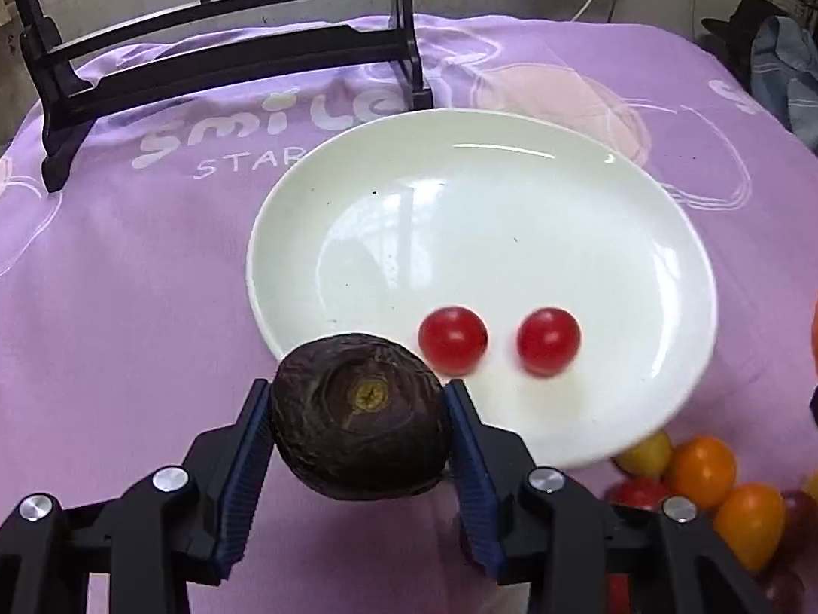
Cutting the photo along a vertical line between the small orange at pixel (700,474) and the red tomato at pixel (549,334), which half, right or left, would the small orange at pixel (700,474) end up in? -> right
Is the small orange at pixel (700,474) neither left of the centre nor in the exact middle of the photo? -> yes
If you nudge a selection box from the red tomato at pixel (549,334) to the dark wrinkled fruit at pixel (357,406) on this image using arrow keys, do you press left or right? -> left
